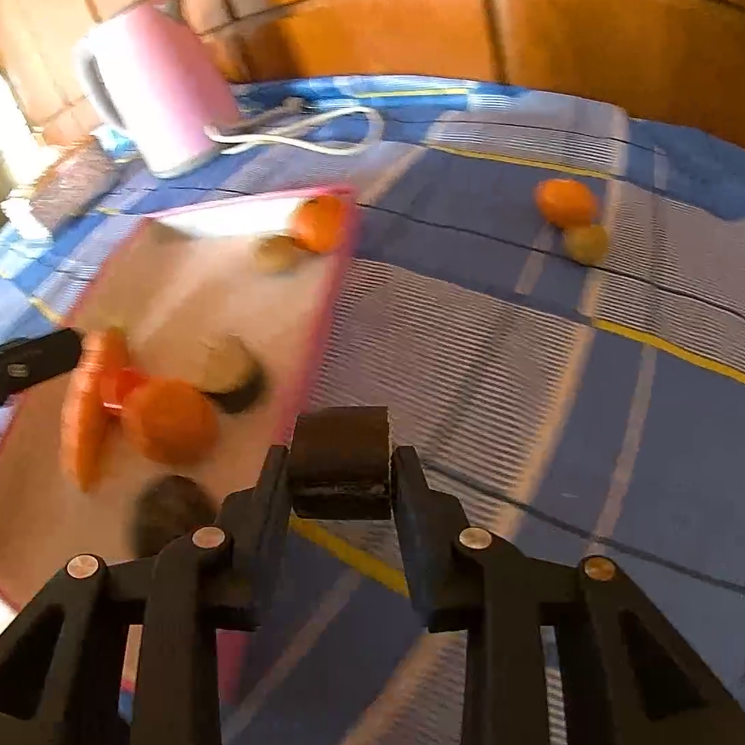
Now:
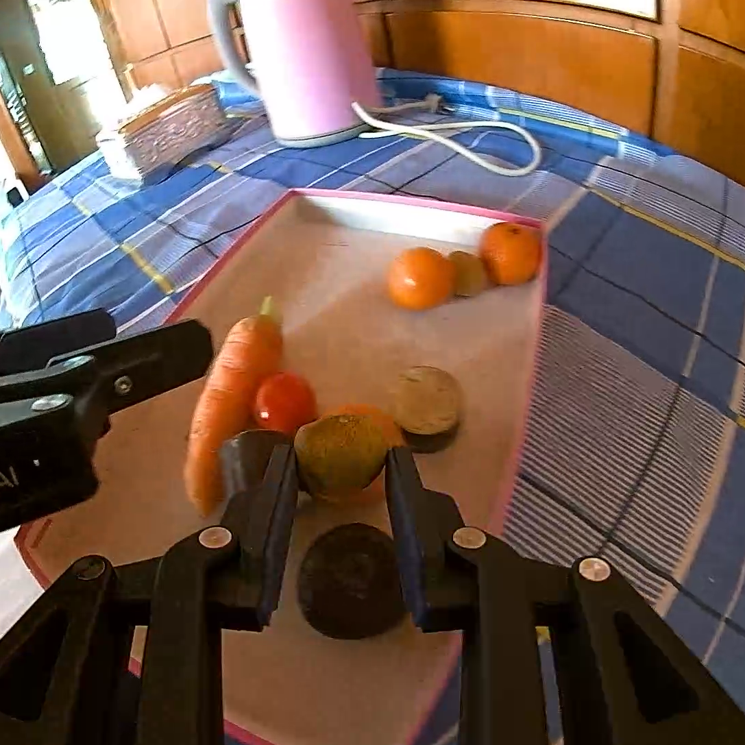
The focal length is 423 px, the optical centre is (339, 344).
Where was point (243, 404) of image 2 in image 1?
[100, 397]
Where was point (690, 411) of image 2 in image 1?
[527, 325]
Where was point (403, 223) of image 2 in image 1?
[233, 223]
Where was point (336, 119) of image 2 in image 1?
[197, 144]
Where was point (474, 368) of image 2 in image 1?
[285, 331]
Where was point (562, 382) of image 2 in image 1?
[371, 325]
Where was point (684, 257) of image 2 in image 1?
[526, 182]
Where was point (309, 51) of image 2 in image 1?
[162, 87]
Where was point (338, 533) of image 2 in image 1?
[152, 483]
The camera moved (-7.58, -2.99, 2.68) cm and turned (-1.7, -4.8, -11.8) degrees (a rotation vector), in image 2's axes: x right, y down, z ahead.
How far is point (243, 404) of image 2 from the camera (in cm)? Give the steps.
In image 1: (100, 397)
Lens distortion: too large to triangulate
Estimated depth ≈ 18.9 cm
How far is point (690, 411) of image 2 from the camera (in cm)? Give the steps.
In image 1: (527, 325)
Lens distortion: too large to triangulate
Estimated depth ≈ 16.5 cm
